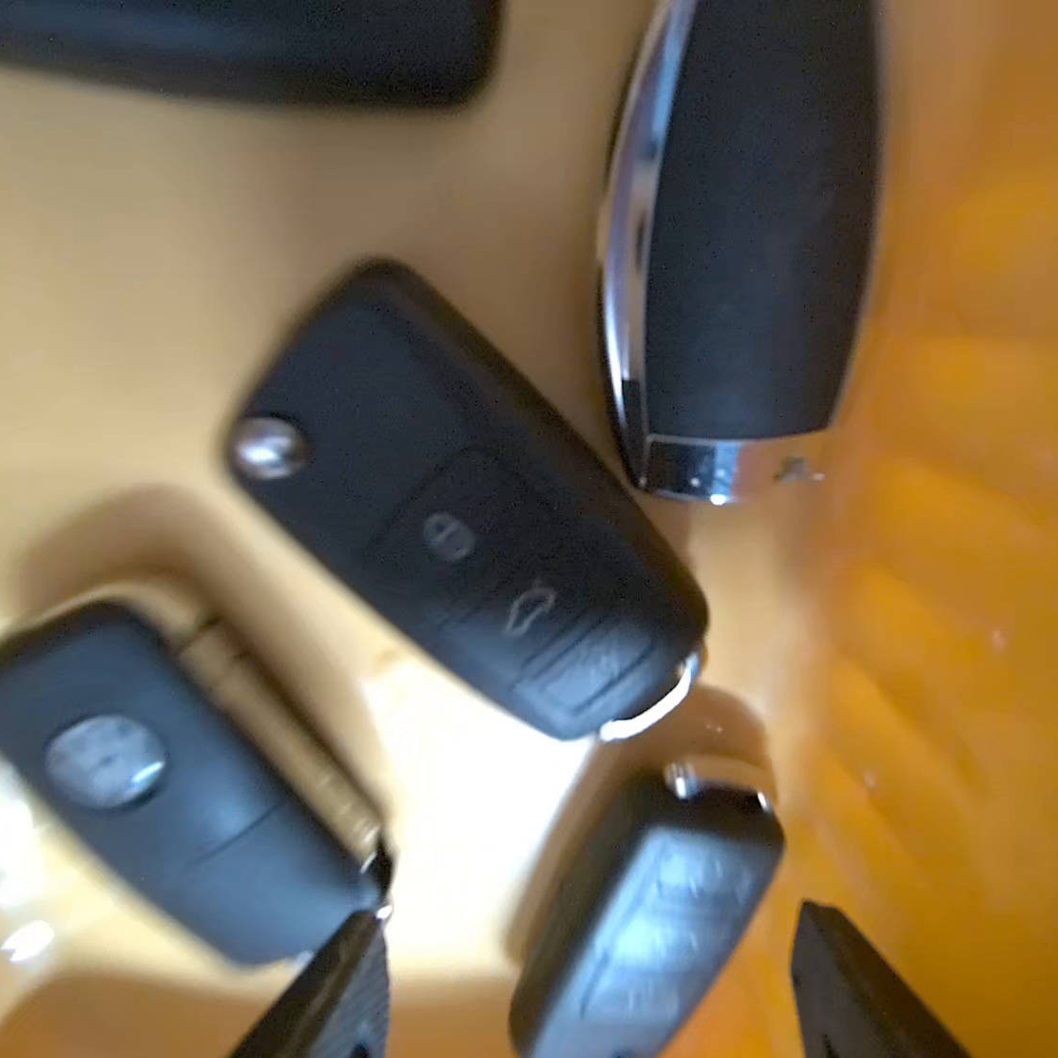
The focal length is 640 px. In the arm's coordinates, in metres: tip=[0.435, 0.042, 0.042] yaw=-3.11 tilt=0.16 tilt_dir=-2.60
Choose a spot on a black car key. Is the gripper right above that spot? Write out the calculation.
Black car key: pixel (644, 929)
Where the gripper would land: (560, 799)
Error right in the image ≈ 0.014 m
Error up in the image ≈ -0.019 m
Image right, in the arm's axes = (cos(yaw), sin(yaw)) = (cos(-3.11), sin(-3.11)) = (-1.000, -0.032)
Image up, in the arm's axes = (-sin(yaw), cos(yaw)) = (0.032, -1.000)
Move = error right × image right + error up × image up = 0.014 × (-1.000, -0.032) + (-0.019) × (0.032, -1.000) = (-0.015, 0.019) m
Goal = tip + move = (0.435, 0.042) + (-0.015, 0.019) = (0.420, 0.061) m
Distance to move = √((-0.015)² + 0.019²) = 0.024 m
Lined up (within 0.02 m)? 0.024 ≥ 0.02, so no
